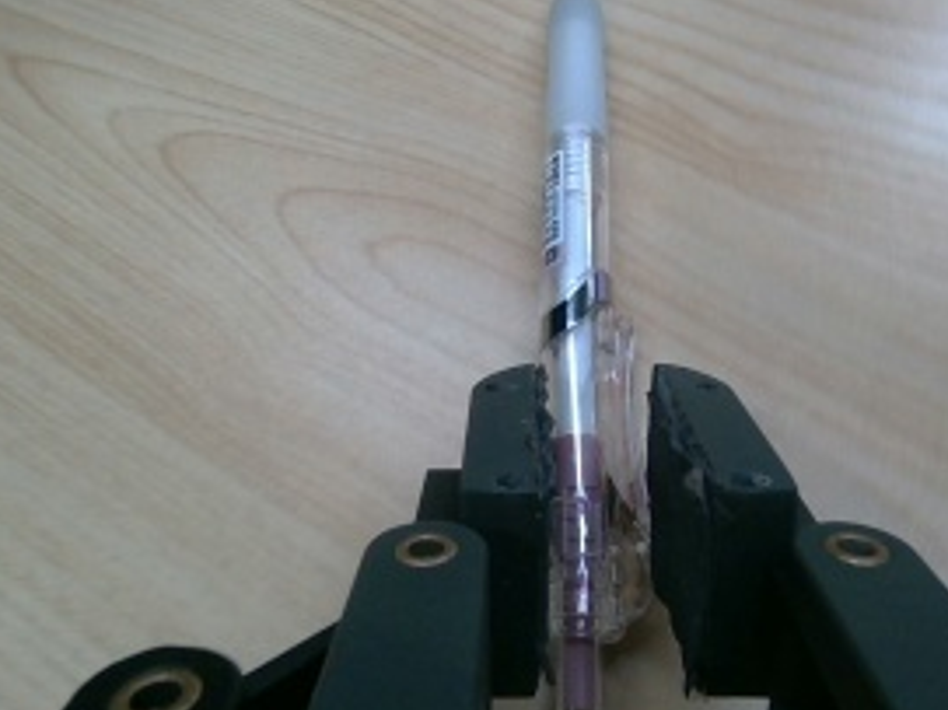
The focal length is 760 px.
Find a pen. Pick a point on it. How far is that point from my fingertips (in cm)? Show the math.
Where the fingertips would meet: pixel (593, 428), depth ≈ 11.2 cm
Pen: pixel (599, 512), depth ≈ 8.9 cm
Ahead = object depth − fingertip depth = 8.9 − 11.2 = -2.3 cm
Right of the fingertips ≈ -0.1 cm
Down from the fingertips ≈ 0.8 cm
Total distance = √(ahead² + right² + down²) = √((-2.3)² + (-0.1)² + 0.8²) = 2.4 cm
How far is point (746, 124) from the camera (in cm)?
14.8
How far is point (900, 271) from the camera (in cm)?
13.1
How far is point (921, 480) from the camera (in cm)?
11.4
